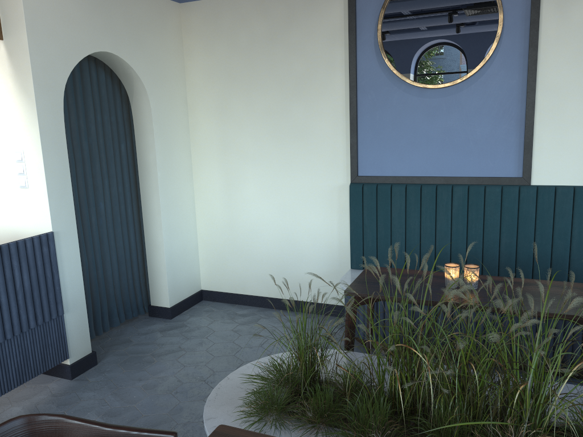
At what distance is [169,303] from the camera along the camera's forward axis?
4.38 m

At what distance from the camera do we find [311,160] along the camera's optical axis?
13.6ft

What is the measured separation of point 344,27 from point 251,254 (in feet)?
6.74

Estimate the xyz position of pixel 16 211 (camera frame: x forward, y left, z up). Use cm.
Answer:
(331, 181, 4)

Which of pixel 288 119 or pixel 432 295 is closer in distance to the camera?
pixel 432 295

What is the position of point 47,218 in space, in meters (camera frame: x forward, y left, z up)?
(3.21, 1.55, 0.00)

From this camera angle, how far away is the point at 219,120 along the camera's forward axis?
4.41 m

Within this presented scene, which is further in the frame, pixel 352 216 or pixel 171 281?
pixel 171 281

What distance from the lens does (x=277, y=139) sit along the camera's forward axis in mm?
4223

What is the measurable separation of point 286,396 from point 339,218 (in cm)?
227

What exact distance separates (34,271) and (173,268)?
1448mm

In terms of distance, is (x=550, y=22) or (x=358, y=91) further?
(x=358, y=91)

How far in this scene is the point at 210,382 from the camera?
3.29 metres

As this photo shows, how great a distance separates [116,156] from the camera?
163 inches

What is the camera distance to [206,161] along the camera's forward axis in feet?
14.9

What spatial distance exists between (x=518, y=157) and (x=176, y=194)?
108 inches

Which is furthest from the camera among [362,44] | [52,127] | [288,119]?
[288,119]

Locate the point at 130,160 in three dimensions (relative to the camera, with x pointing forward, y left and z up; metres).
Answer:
(4.27, 1.36, 0.49)

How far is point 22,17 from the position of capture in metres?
2.98

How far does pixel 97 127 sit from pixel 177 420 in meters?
2.32

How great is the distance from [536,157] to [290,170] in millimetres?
1856

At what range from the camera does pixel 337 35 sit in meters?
3.86

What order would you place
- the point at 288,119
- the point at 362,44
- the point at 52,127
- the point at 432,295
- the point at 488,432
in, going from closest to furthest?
the point at 488,432 → the point at 432,295 → the point at 52,127 → the point at 362,44 → the point at 288,119
